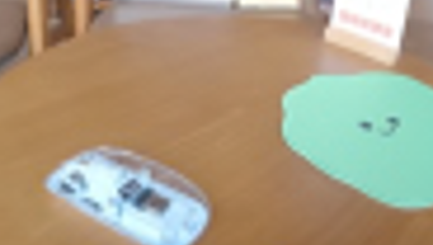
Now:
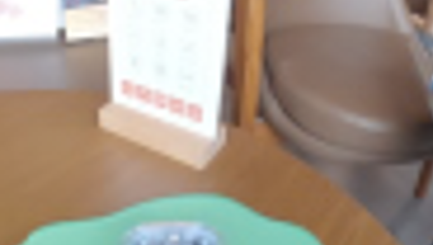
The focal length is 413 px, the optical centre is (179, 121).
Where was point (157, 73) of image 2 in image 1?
[367, 6]
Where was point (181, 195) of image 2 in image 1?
[385, 74]
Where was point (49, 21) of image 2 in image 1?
out of view
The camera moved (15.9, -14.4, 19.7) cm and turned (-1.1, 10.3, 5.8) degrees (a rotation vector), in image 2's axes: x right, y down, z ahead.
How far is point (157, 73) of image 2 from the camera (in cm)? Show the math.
Match in image 1: (367, 6)
Lens distortion: too large to triangulate
Depth by eye ~ 33.0 cm
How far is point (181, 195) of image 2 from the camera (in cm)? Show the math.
Match in image 1: (385, 74)
Lens distortion: too large to triangulate
Depth by eye ~ 30.4 cm
